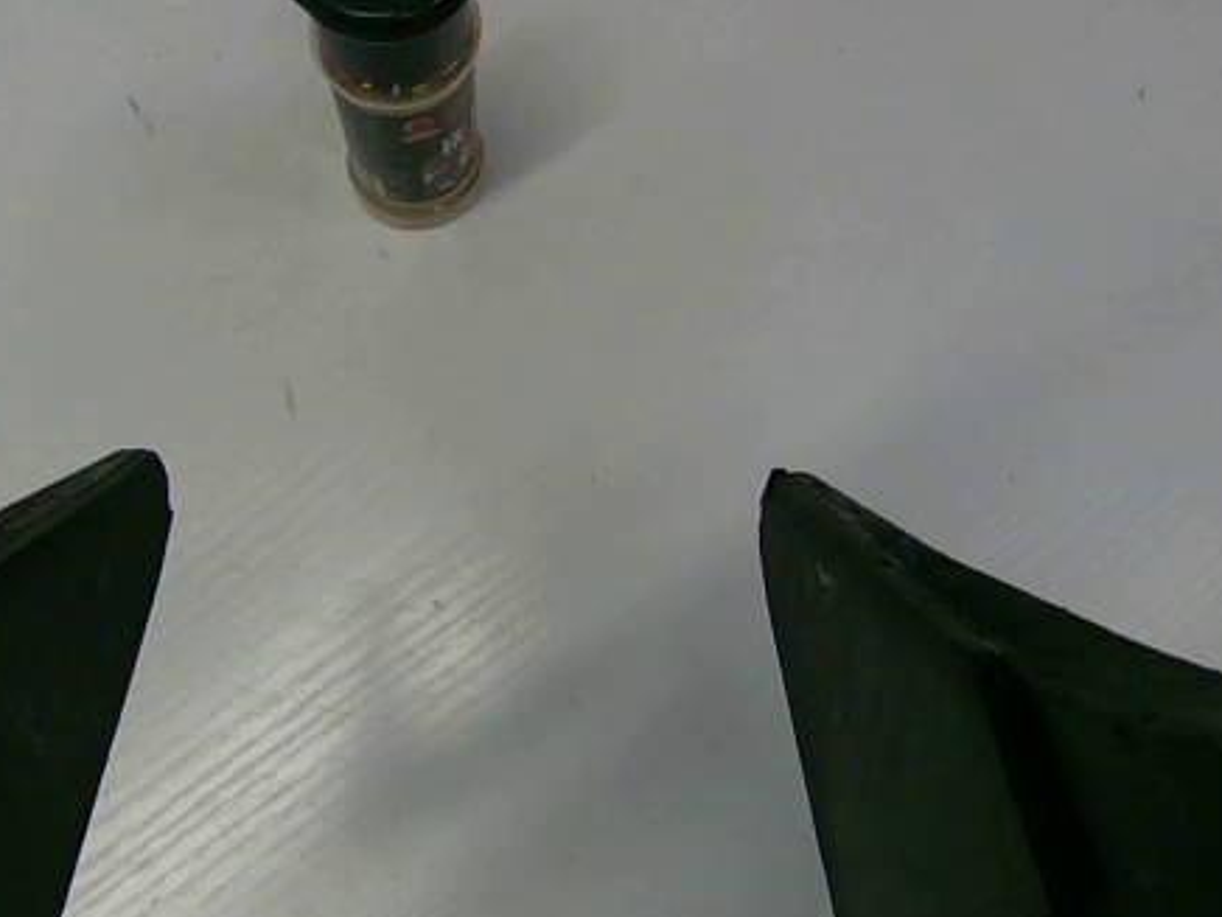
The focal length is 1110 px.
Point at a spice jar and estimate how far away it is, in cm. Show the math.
Location: (393, 74)
Endpoints: (313, 47), (478, 45)
Size in the image = sqrt((478 - 313)^2 + (47 - 45)^2) = 165 px
True size ≈ 3.7 cm
Distance from the camera = focal length * true size / size in the image = 1110 * 3.7 / 165 = 24.9 cm
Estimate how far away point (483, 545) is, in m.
0.294
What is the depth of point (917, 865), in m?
0.095
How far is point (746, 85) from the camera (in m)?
0.334
